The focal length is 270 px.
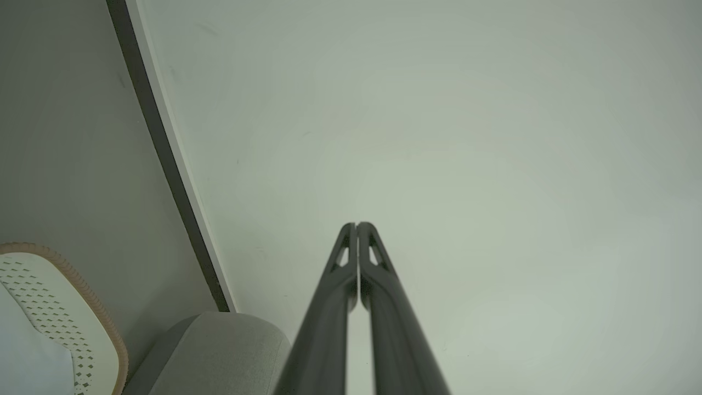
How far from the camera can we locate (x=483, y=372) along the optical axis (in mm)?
1123

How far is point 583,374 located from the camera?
43.90 inches

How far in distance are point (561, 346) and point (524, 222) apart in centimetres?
68.1

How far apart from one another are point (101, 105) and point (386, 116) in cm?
57.4

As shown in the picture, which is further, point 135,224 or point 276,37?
point 135,224

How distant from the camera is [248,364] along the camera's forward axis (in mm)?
565

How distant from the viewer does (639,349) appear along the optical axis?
1017 mm

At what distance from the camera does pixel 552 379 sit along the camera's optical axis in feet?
3.738

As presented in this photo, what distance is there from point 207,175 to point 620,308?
1.398 meters

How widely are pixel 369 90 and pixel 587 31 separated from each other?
43.4 cm

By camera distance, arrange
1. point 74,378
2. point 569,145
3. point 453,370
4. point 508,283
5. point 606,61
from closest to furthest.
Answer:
point 74,378 < point 606,61 < point 569,145 < point 508,283 < point 453,370

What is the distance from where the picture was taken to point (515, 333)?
3.190 feet

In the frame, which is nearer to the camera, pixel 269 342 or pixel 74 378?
pixel 74 378

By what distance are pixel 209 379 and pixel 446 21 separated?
2.770 feet

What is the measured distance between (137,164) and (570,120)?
3.196 ft

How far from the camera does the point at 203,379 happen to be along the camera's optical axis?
524 mm

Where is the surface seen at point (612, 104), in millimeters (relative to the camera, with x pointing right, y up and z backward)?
(561, 227, -549)

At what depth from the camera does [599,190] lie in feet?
2.148

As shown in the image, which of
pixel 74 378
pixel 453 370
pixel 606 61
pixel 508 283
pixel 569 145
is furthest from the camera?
pixel 453 370

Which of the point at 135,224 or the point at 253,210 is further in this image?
the point at 253,210

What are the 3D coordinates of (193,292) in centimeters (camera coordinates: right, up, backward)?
(-48.6, -25.6, -80.3)

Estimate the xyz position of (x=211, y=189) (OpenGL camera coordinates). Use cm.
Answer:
(-37.1, 5.2, -69.9)

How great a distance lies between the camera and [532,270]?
0.808 metres
